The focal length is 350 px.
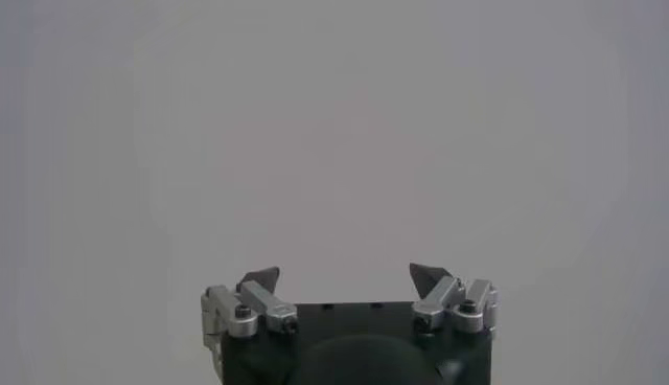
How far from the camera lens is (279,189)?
453 mm

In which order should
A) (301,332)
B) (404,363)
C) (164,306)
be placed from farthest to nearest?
(164,306) → (301,332) → (404,363)

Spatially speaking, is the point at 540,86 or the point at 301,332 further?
the point at 540,86

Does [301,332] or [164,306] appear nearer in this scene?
[301,332]

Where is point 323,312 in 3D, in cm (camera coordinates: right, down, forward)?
(-0.6, 5.4, 16.4)

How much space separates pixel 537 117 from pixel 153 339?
577mm

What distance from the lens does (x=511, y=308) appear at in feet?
1.419

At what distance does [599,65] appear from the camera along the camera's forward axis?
1.535ft

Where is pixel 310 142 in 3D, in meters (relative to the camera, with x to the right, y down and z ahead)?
(-0.034, -0.073, 0.454)

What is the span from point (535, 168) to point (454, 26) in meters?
0.222

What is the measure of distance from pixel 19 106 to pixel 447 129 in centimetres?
57.0

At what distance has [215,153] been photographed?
0.449 m

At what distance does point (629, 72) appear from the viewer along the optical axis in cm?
46.9

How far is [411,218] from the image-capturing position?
1.460 ft

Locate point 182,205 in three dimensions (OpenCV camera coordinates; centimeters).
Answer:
(-20.0, 0.9, 44.5)

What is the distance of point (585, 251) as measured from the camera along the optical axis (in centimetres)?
43.6

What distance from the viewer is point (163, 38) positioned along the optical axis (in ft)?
1.489

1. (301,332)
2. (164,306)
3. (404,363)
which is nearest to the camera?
(404,363)

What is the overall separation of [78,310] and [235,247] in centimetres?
21.2

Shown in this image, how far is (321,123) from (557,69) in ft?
1.084

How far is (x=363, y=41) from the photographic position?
0.451 meters

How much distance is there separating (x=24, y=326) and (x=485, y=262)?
0.593m
